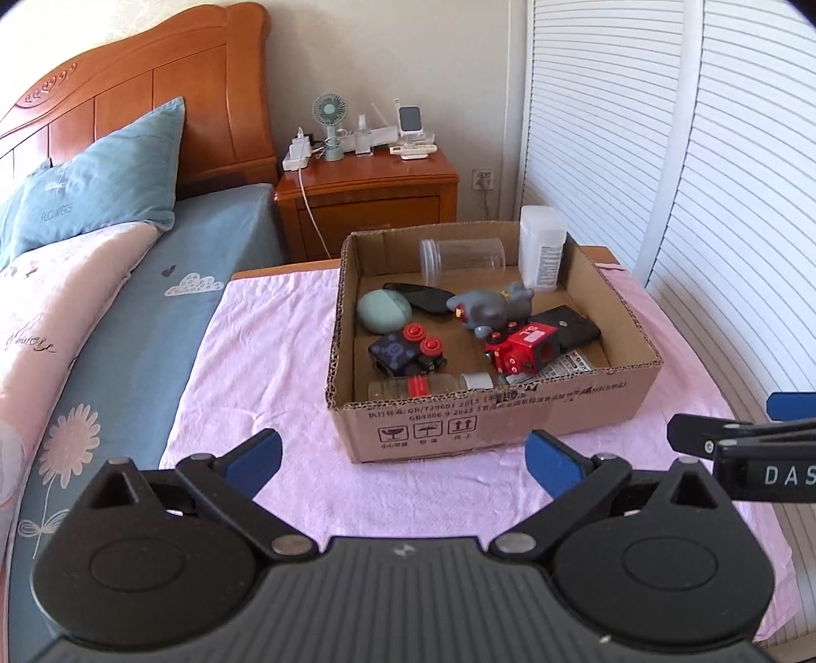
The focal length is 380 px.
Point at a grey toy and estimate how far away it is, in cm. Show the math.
Pixel: (485, 311)
Endpoints: (487, 291), (500, 330)
Size in pixels = √((500 − 487)² + (330 − 291)²) = 41 px
Actual size ≈ 3.7 cm
Depth = focal length × actual size ÷ size in pixels = 380 × 3.7 ÷ 41 = 34.3 cm
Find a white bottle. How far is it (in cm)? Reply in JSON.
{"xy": [542, 233], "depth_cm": 36.6}
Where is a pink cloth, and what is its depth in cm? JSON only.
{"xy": [259, 371], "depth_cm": 36.7}
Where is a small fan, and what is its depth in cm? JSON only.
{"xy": [330, 106], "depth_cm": 93.2}
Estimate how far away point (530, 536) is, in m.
0.062
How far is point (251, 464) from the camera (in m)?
0.112
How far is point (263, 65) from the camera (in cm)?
82.1
